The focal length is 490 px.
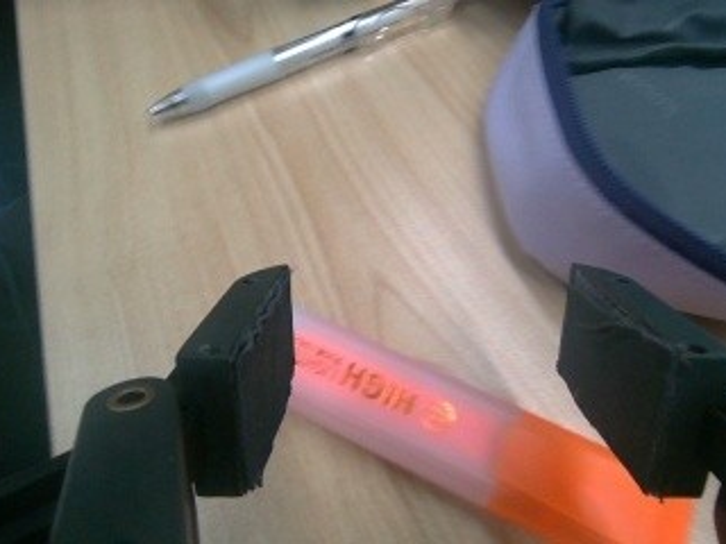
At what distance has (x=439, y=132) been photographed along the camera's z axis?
0.180m

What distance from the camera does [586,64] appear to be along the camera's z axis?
0.571ft

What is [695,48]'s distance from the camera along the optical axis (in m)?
0.172

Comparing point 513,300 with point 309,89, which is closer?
point 513,300

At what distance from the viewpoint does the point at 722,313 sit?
116 millimetres

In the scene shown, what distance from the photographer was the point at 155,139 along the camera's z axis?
0.192 metres

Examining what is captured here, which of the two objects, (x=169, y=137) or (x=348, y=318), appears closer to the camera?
(x=348, y=318)

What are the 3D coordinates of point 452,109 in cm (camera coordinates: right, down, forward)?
(3.4, -6.1, 18.5)

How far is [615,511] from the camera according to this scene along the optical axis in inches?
3.25

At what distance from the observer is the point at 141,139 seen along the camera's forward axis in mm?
193

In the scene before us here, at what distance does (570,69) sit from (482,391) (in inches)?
5.02

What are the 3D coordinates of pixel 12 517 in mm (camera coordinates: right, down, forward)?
(-41, 29, 59)

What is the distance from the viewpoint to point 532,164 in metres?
0.136

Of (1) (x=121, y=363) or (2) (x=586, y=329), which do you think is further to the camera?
(1) (x=121, y=363)

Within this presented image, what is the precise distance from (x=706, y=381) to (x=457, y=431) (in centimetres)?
5.7

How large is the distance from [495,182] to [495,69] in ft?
0.222

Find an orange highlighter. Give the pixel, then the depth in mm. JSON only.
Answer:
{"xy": [452, 436], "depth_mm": 110}

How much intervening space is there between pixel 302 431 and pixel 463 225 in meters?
0.079
